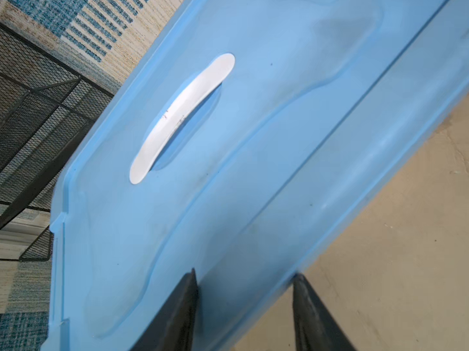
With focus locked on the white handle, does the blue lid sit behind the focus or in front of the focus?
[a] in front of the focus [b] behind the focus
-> a
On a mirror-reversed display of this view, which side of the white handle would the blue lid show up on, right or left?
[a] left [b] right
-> a
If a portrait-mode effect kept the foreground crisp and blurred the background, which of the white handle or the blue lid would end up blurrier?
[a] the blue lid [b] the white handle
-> b
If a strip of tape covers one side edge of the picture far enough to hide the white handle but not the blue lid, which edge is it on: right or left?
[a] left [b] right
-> a
